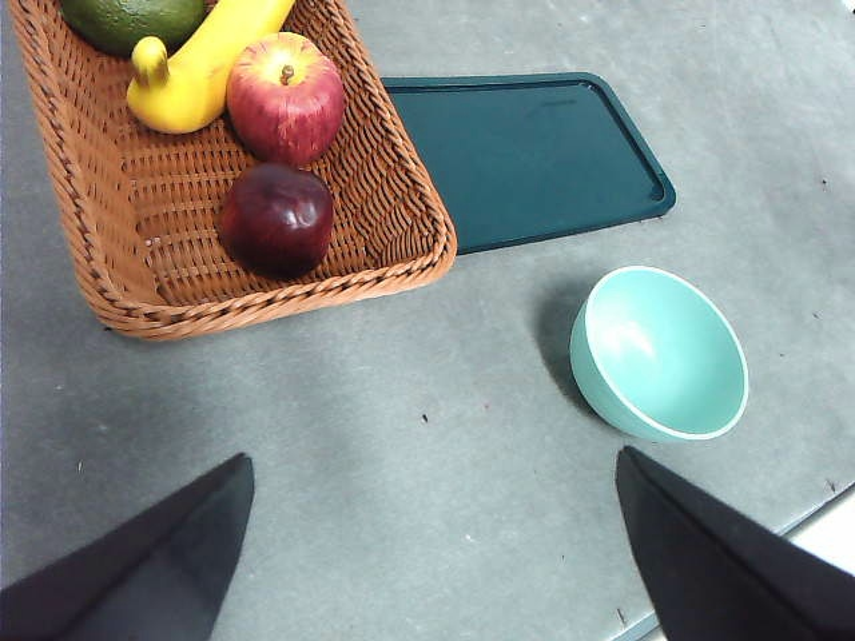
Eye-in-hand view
The camera is separated from the wicker basket by 37.8 cm.
Edge to edge, the plum spans 6.0 cm.
The depth at the red apple is 35.0 cm.
The camera sees the counter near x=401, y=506 at a depth of 33.8 cm.
